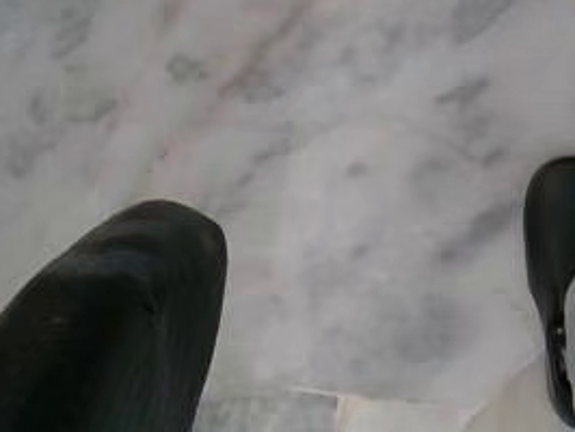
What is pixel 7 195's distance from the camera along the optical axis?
69.5 cm

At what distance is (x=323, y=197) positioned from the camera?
24.93 inches

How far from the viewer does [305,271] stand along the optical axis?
2.109 ft

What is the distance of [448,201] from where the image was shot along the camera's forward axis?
2.001 ft

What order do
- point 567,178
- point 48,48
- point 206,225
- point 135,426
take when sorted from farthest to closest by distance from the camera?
1. point 48,48
2. point 567,178
3. point 206,225
4. point 135,426

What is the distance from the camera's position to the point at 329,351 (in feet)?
2.12

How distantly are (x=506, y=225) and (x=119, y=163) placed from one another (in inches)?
11.18

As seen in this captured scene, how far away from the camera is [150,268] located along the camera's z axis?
3.26 inches

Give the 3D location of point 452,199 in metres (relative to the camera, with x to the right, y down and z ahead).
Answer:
(0.115, -0.011, 0.609)

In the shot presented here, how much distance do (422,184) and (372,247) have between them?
0.06 metres

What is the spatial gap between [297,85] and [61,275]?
557mm

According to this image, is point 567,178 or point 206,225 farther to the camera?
point 567,178

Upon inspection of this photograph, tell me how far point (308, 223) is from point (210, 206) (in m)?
0.07

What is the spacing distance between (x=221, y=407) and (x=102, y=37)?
283 mm

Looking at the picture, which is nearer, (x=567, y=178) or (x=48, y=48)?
(x=567, y=178)

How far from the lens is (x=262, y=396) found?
0.66 metres

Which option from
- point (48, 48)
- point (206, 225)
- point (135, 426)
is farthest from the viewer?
point (48, 48)

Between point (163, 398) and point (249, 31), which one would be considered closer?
point (163, 398)

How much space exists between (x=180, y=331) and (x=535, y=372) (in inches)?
22.14

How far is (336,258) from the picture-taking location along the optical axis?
25.04 inches

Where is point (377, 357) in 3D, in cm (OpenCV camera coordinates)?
(6.5, 10.2, 63.7)

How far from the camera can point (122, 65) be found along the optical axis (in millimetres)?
660

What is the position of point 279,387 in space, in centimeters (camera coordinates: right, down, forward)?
(-0.4, 12.5, 65.9)
